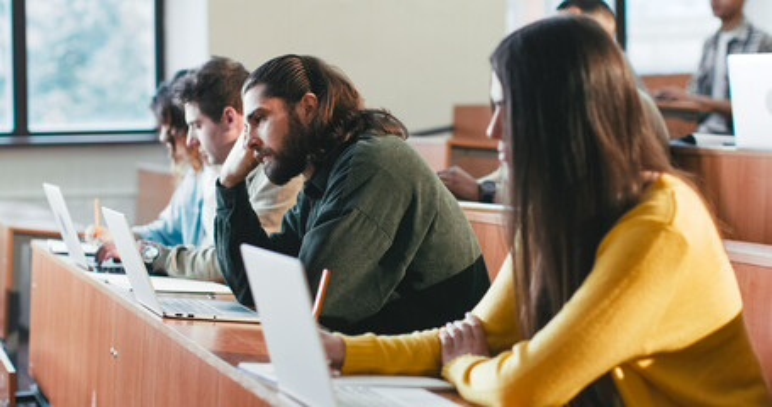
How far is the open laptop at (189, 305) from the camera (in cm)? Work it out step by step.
Opposite edges: (101, 207), (257, 322)
True size ≈ 39.8 cm
Size in pixels = sqrt((257 - 101)^2 + (322 - 207)^2) = 194 px
Focal length ≈ 1040 px
Distance from the camera = focal length * true size / size in pixels = 1040 * 39.8 / 194 = 213.4 cm
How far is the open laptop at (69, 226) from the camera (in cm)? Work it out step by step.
Opposite edges: (45, 182), (86, 270)
True size ≈ 25.7 cm
Size in pixels = sqrt((86 - 45)^2 + (270 - 182)^2) = 97 px
Distance from the camera = focal length * true size / size in pixels = 1040 * 25.7 / 97 = 275.5 cm
